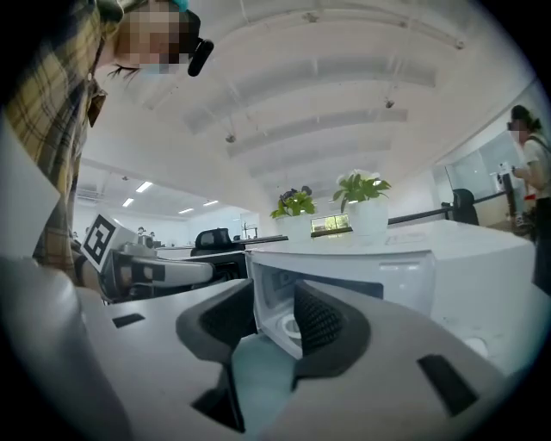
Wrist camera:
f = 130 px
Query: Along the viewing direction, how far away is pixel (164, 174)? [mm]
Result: 2018
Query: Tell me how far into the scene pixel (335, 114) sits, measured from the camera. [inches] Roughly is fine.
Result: 101
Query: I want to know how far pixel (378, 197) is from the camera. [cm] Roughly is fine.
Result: 22
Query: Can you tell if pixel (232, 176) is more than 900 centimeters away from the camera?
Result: no
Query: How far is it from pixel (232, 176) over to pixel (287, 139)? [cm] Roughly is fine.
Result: 204
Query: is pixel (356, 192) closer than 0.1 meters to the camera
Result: no
